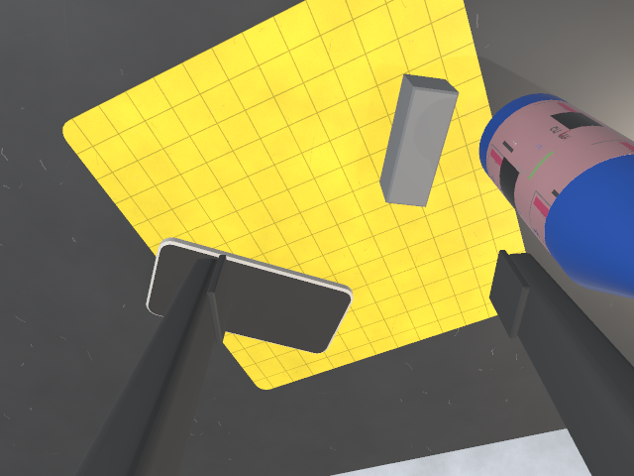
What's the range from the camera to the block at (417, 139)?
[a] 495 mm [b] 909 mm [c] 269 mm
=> c
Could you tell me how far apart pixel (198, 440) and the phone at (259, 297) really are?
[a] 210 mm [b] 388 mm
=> a
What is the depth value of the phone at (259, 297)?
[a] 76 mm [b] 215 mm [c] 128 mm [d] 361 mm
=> d
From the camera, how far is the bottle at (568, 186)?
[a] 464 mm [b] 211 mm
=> b
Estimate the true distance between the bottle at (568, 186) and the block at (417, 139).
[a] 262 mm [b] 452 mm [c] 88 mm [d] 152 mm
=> c
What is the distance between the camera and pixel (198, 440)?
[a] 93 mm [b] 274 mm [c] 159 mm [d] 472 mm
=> d
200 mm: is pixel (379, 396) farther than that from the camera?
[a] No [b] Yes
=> b
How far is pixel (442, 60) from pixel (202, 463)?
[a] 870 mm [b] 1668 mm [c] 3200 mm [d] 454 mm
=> d
